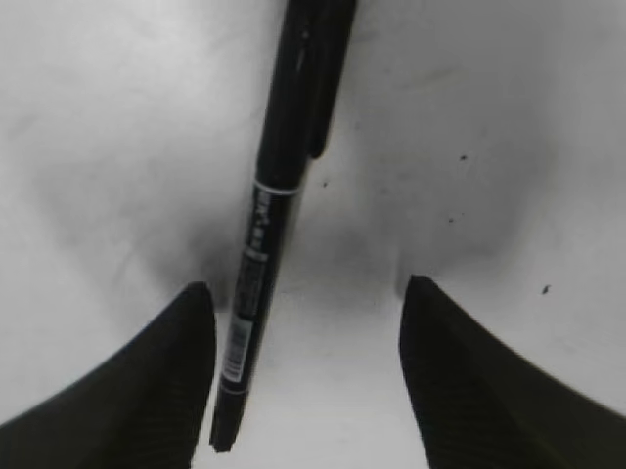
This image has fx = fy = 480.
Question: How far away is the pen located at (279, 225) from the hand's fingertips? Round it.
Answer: 3 cm

